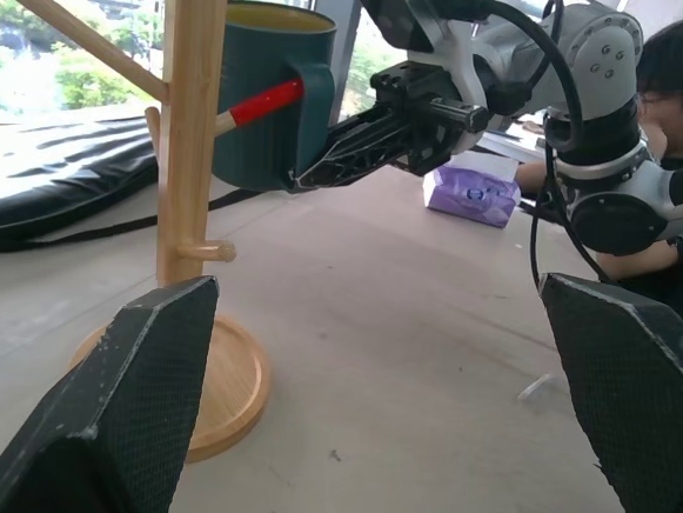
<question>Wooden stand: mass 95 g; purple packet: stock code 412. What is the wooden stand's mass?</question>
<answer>The wooden stand's mass is 95 g.</answer>
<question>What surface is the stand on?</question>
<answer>It stands on a plain, light greyish-beige surface.</answer>
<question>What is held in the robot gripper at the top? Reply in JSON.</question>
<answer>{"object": "dark green mug"}</answer>
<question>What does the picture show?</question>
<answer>A robot arm holds a dark green mug at a wooden mug stand, with a gripper's two dark fingers in the foreground and a person partly visible at the right.</answer>
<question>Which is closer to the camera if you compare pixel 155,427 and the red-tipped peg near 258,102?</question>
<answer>pixel 155,427</answer>
